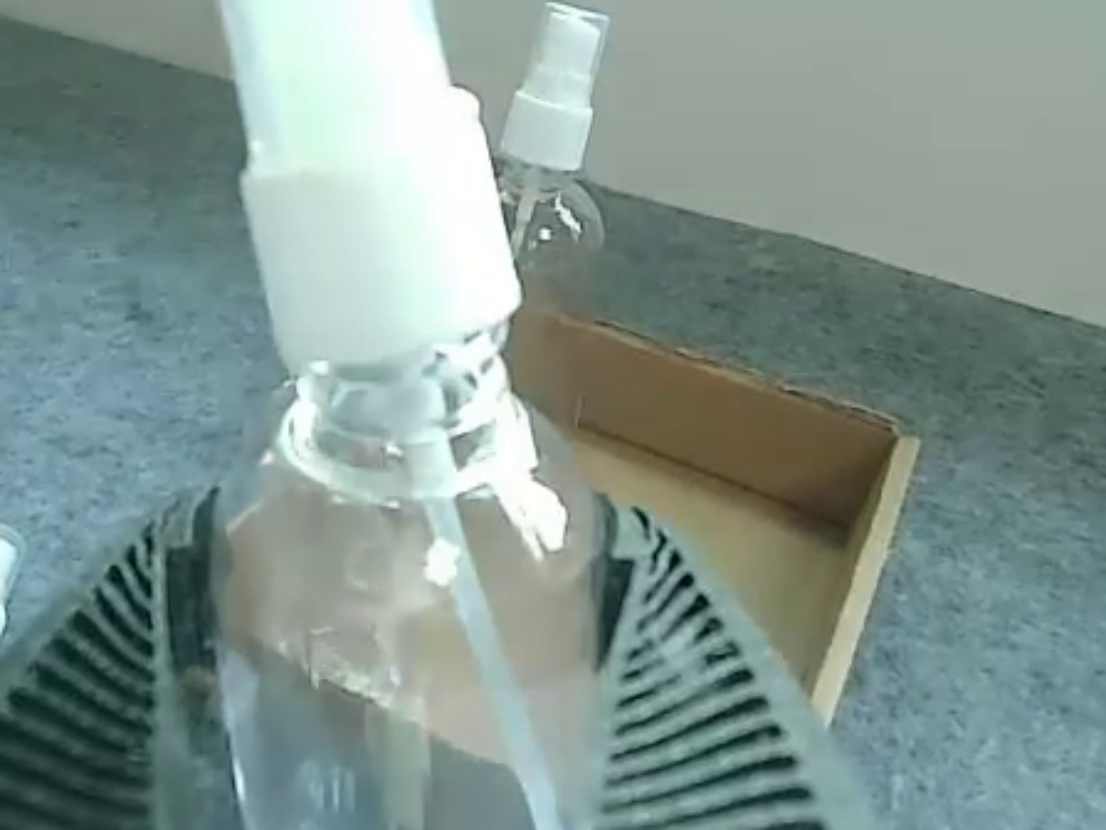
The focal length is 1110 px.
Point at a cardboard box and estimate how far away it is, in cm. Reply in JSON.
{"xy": [781, 480], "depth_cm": 34.1}
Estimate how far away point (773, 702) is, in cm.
9.2
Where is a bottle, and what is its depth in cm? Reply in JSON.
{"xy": [551, 211], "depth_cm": 30.4}
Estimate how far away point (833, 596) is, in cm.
29.7
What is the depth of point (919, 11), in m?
0.416
